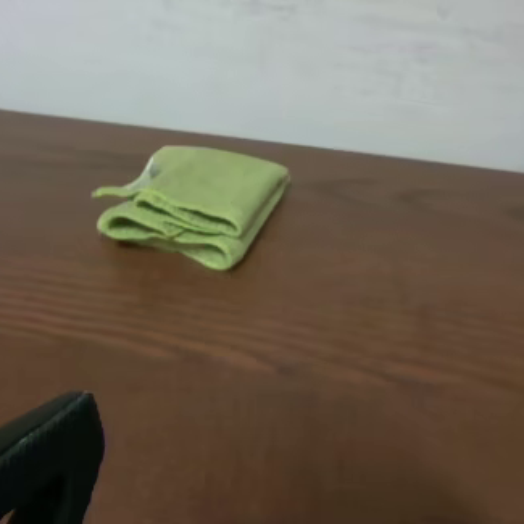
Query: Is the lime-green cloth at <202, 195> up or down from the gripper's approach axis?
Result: Down.
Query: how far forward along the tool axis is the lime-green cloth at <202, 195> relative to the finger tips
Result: About 32.0 cm.
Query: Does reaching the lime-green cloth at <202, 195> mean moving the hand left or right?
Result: Left.
